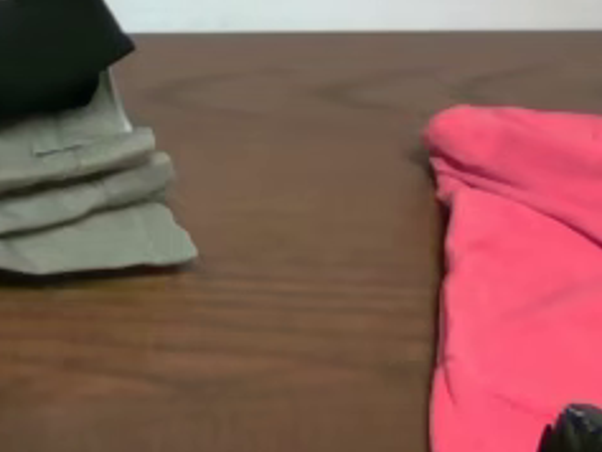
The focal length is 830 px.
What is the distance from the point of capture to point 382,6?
0.62 metres

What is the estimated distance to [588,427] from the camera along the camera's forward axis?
0.317ft

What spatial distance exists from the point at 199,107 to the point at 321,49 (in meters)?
0.13

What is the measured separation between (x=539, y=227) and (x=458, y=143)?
61 mm

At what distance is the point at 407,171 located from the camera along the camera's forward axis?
18.75 inches

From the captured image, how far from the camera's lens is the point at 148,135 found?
1.217 ft

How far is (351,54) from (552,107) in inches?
5.41

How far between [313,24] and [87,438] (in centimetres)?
40.6

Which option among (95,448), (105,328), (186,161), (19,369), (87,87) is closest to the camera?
(95,448)

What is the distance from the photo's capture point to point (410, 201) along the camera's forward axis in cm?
45.2

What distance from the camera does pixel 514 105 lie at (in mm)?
560

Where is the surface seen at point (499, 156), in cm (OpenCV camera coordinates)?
(10.2, -3.8, 46.1)

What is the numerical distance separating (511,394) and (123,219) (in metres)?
0.18

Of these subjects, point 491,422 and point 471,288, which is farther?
point 471,288

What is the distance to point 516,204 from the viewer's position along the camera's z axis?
0.45m

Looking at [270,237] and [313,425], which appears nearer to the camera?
[313,425]

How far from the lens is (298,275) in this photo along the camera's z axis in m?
0.39

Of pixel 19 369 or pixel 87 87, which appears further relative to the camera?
pixel 87 87

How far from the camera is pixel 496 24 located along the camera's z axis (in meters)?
0.66

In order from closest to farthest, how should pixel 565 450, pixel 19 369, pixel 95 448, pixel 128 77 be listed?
pixel 565 450
pixel 95 448
pixel 19 369
pixel 128 77

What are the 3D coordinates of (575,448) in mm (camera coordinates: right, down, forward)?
(29, 24, 98)

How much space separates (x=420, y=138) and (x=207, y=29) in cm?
19.3

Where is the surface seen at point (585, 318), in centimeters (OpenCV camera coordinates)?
(12.0, 3.9, 38.9)
